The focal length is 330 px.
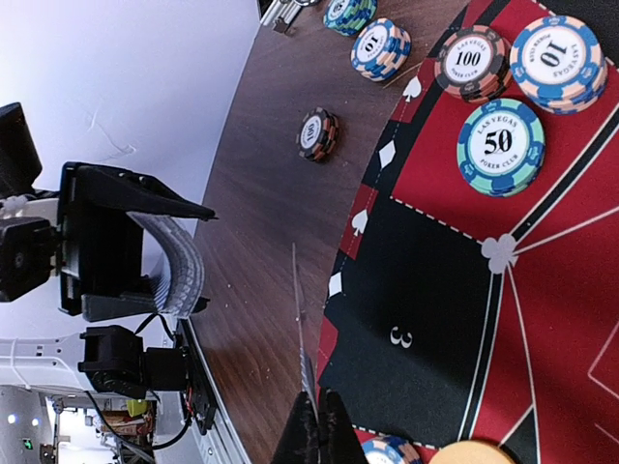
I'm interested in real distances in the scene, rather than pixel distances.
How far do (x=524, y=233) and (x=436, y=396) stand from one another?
8.0 cm

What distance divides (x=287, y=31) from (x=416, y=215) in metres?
0.309

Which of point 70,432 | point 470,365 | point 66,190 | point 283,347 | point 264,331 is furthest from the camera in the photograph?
point 70,432

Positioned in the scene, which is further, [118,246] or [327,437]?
[118,246]

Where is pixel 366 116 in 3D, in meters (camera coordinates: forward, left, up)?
(0.205, -0.034, 0.074)

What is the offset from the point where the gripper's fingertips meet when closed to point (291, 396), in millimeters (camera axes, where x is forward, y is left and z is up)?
(128, 19, -69)

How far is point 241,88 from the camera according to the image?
444mm

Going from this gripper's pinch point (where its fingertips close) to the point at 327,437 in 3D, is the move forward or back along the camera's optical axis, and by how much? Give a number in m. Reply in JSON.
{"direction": "back", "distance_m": 0.025}

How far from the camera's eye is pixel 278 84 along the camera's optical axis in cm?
33.3

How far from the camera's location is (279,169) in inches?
11.57

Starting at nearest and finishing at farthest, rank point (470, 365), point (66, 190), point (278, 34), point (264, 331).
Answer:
1. point (470, 365)
2. point (66, 190)
3. point (264, 331)
4. point (278, 34)

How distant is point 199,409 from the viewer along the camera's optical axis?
0.356 metres

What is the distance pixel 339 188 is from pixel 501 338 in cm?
13.9

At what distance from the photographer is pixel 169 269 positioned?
0.152 metres

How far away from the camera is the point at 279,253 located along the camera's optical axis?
0.269 m

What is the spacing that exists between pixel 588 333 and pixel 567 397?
0.025 m

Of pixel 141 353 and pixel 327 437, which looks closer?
pixel 327 437

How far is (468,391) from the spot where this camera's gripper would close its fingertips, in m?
0.068

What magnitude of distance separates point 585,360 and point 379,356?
0.103 m

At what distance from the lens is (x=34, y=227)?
12.0 centimetres

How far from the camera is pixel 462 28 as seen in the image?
143 millimetres

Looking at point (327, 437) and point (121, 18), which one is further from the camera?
point (121, 18)

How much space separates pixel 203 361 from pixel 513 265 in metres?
0.393

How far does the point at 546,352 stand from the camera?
93mm

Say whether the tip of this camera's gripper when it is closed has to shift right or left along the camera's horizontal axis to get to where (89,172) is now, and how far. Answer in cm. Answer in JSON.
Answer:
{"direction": "left", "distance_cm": 13.4}

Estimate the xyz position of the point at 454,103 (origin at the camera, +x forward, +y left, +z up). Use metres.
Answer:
(0.145, -0.069, 0.062)

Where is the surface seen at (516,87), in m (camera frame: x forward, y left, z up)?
(0.117, -0.090, 0.063)
